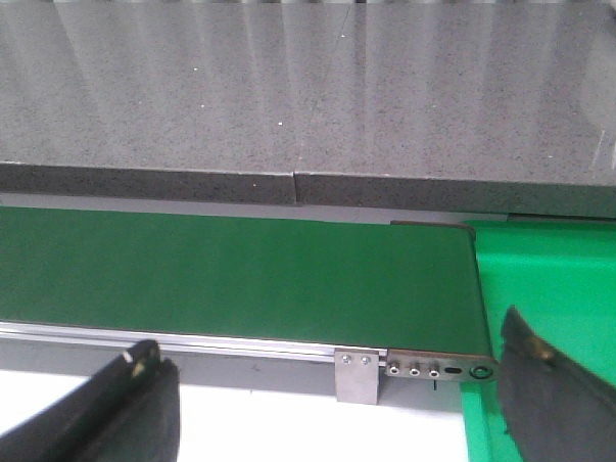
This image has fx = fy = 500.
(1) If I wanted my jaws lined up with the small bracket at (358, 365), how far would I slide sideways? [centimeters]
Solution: Right by 2.2 centimeters
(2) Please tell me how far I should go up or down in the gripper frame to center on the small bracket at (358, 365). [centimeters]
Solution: Down by 15.8 centimeters
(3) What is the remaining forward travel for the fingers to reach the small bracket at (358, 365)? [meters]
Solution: 0.227 meters
